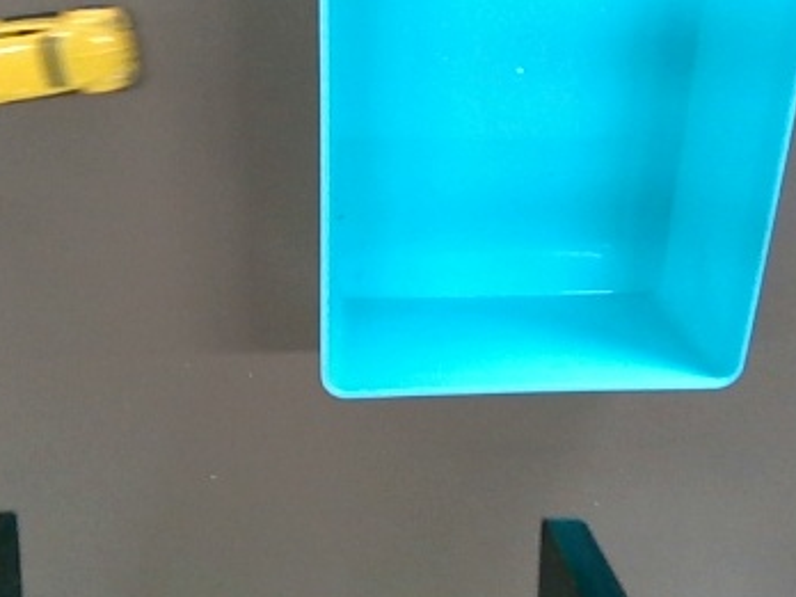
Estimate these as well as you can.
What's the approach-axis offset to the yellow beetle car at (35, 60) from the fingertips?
About 33.7 centimetres.
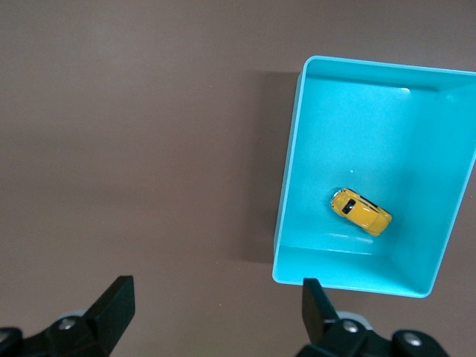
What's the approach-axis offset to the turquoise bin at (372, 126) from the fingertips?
About 31.6 centimetres.
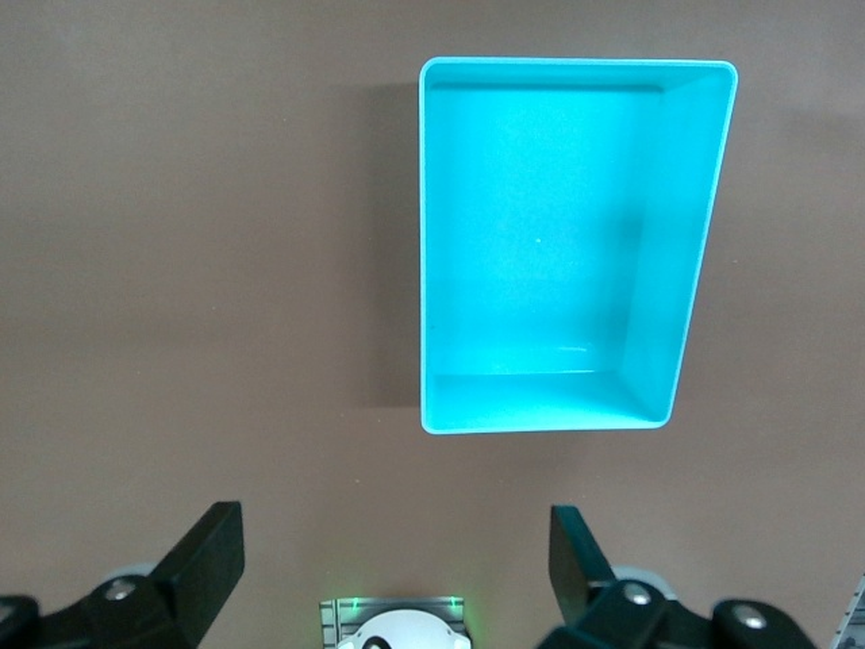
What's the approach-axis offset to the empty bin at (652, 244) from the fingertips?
About 36.5 centimetres.
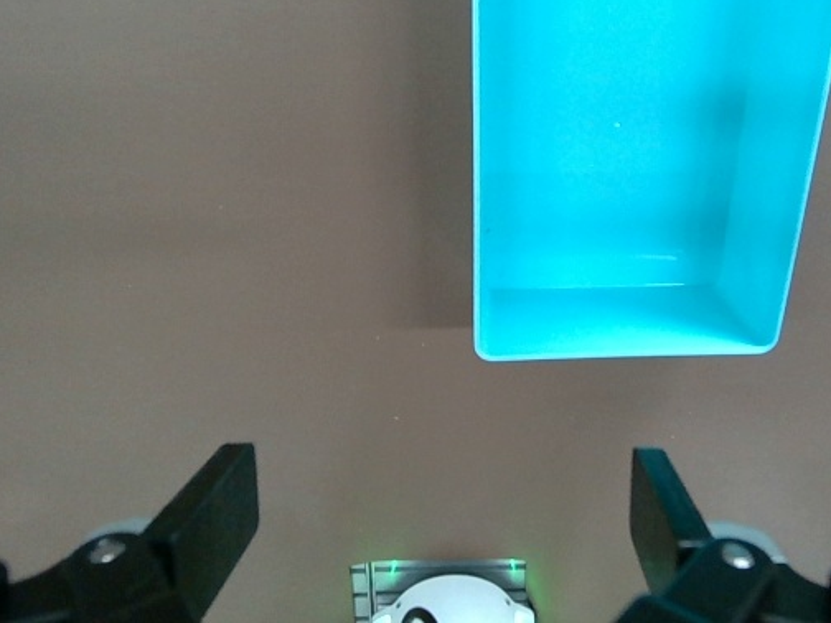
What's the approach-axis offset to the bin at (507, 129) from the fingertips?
About 38.2 centimetres.
